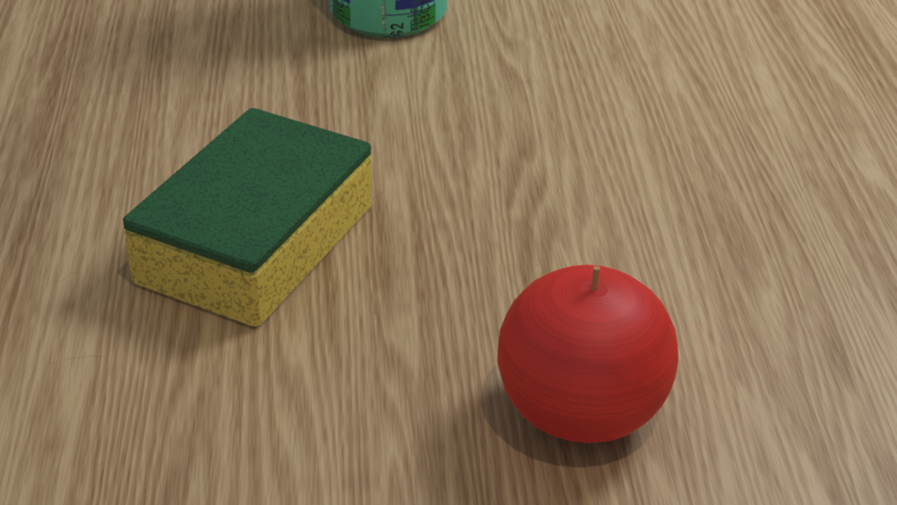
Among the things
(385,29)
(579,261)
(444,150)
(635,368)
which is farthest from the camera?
(385,29)

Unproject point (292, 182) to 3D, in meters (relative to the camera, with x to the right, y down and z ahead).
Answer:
(-0.070, -0.031, 0.643)

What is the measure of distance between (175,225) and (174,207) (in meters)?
0.013

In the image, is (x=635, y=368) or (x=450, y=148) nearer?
(x=635, y=368)

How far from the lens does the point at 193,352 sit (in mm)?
607

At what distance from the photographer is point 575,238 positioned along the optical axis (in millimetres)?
676

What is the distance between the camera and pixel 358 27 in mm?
816

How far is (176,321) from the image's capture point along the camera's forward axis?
62.3cm

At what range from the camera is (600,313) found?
1.755ft

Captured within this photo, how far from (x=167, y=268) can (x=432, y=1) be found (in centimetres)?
26.7

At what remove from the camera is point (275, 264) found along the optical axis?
0.615 metres

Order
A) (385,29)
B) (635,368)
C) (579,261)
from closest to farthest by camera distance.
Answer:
(635,368), (579,261), (385,29)

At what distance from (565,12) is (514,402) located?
36.0 centimetres

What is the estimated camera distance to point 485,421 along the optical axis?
579 mm

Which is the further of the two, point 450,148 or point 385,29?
point 385,29

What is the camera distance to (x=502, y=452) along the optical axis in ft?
1.854

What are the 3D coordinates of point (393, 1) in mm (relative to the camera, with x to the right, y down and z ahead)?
(-31, -140, 802)

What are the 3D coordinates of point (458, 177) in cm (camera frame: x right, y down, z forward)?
(0.5, -3.7, 71.4)

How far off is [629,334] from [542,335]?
0.106 ft

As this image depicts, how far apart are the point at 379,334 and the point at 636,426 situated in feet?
0.418

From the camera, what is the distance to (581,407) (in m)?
0.534

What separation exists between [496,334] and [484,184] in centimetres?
11.3
